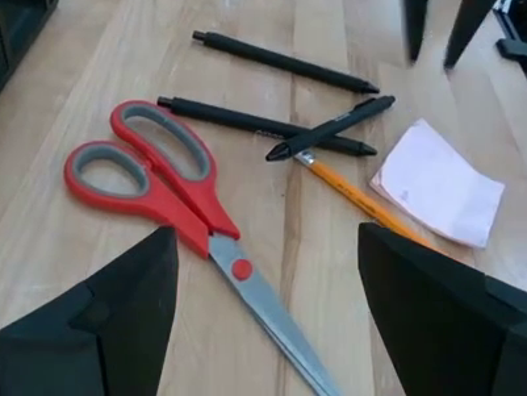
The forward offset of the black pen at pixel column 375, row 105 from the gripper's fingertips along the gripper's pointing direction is 20 centimeters.
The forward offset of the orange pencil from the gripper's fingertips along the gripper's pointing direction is 15 centimeters.
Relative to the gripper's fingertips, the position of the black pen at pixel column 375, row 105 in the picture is higher.
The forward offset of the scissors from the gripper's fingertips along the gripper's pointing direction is 10 centimeters.
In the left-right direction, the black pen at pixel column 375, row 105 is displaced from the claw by 9 centimeters right.
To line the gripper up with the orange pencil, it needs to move 4 centimeters right.
